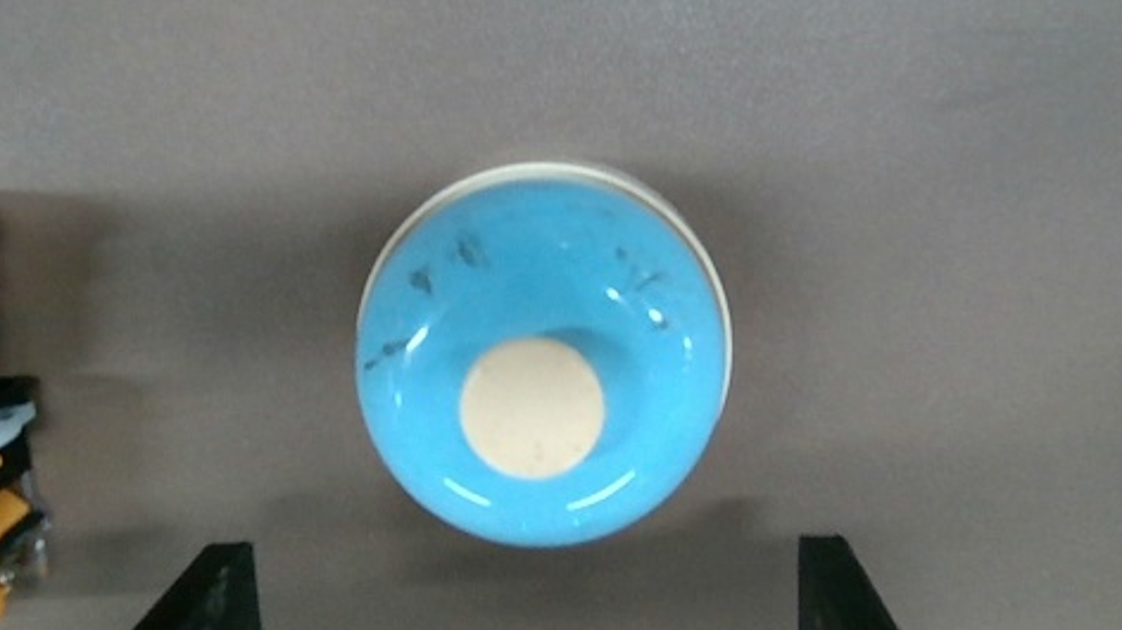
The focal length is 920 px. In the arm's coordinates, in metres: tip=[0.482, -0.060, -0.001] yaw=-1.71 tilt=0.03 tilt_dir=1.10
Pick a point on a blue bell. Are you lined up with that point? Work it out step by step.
Blue bell: pixel (543, 388)
Where the gripper would land: (529, 542)
Error right in the image: about 0.006 m
Error up in the image: about 0.040 m
Image right, in the arm's axes = (cos(yaw), sin(yaw)) = (cos(-1.71), sin(-1.71)) = (-0.139, -0.990)
Image up, in the arm's axes = (-sin(yaw), cos(yaw)) = (0.990, -0.139)
Move = error right * image right + error up * image up = 0.006 * (-0.139, -0.990) + 0.040 * (0.990, -0.139) = (0.039, -0.011) m
Goal = tip + move = (0.482, -0.060) + (0.039, -0.011) = (0.521, -0.071) m
Distance to move = sqrt(0.039^2 + (-0.011)^2) = 0.041 m
Lined up (within 0.02 m)? 0.041 >= 0.02, so no
